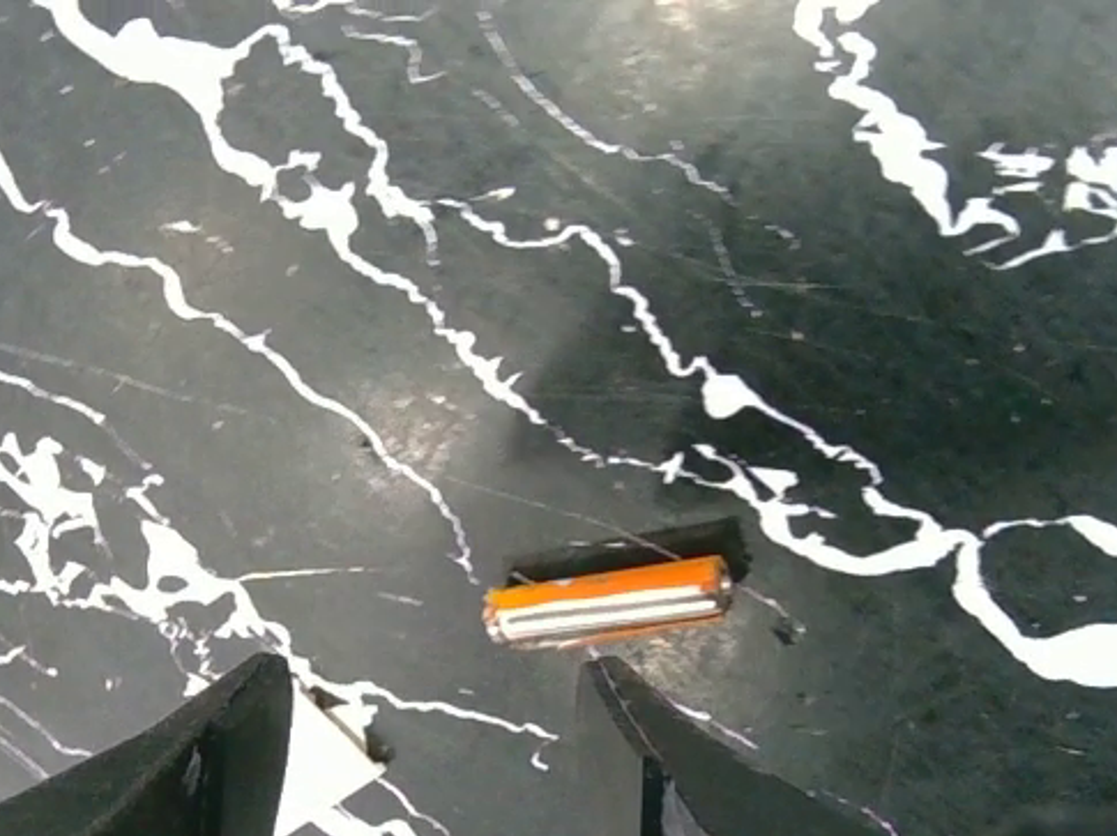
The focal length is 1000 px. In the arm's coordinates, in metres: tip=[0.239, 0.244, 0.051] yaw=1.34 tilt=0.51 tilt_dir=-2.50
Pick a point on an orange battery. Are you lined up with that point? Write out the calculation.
Orange battery: at (664, 597)
Going straight down, the gripper lands at: (519, 554)
Offset right in the picture ≈ 0.027 m
Offset up in the picture ≈ 0.001 m
Picture right, in the arm's axes = (cos(yaw), sin(yaw)) = (cos(1.34), sin(1.34)) = (0.229, 0.973)
Picture up, in the arm's axes = (-sin(yaw), cos(yaw)) = (-0.973, 0.229)
Move = offset right × picture right + offset up × picture up = 0.027 × (0.229, 0.973) + 0.001 × (-0.973, 0.229) = (0.005, 0.026) m
Target = tip + move = (0.239, 0.244) + (0.005, 0.026) = (0.244, 0.270) m
Distance to move = √(0.005² + 0.026²) = 0.026 m
Lined up (within 0.02 m)? 0.026 ≥ 0.02, so no
